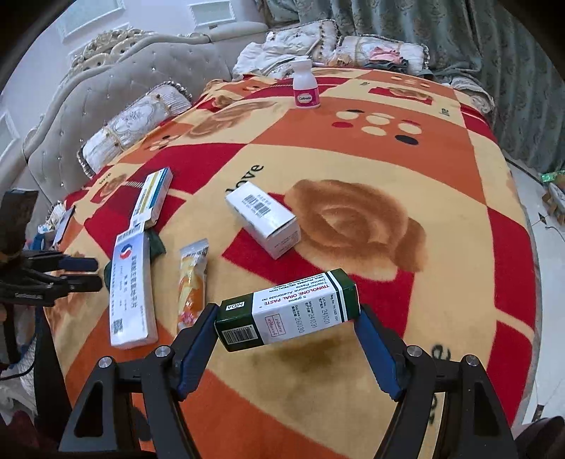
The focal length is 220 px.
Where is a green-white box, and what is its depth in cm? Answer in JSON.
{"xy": [303, 306], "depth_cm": 10.1}
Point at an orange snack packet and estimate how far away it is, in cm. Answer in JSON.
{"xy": [193, 255], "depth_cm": 17.3}
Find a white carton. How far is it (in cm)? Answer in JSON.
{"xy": [269, 222], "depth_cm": 15.9}
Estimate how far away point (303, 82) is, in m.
0.323
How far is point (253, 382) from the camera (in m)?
0.123
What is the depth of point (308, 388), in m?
0.115
